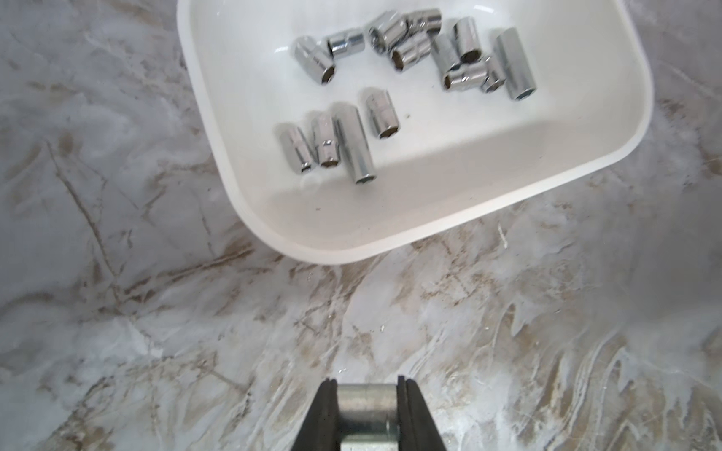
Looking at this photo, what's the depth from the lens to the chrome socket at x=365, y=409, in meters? about 0.080 meters
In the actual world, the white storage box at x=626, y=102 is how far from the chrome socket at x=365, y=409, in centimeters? about 21.0 centimeters
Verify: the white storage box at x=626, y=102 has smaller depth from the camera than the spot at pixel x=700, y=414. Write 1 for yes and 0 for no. 1
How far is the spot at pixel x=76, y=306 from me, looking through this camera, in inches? about 6.7 inches
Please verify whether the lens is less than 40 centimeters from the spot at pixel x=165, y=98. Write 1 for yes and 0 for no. 1
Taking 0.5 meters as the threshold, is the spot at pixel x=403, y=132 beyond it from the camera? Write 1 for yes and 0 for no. 0
